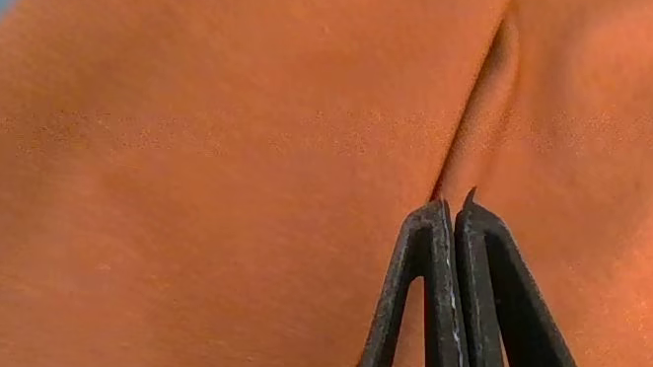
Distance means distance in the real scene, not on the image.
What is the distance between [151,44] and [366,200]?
2.52 inches

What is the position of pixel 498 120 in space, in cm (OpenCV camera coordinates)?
(4.6, -1.7, 17.2)

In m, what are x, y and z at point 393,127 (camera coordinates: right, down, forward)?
(0.017, -0.014, 0.163)

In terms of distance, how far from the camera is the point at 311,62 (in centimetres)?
16.9

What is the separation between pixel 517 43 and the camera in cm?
18.0

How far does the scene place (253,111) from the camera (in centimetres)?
16.4

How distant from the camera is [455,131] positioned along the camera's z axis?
168 mm

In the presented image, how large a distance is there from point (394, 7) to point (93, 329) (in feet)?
0.357

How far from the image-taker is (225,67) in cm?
16.5

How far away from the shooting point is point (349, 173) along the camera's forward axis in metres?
0.159

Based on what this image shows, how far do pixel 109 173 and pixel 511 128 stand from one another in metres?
0.103

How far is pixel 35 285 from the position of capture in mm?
146

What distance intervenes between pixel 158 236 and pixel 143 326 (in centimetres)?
2.1

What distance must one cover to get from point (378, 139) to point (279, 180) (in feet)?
0.087

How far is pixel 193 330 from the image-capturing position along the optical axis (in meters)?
0.145

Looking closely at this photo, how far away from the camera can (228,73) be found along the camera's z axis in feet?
0.542

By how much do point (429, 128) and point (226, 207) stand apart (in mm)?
54

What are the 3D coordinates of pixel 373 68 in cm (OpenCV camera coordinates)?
(1.2, -2.9, 16.8)
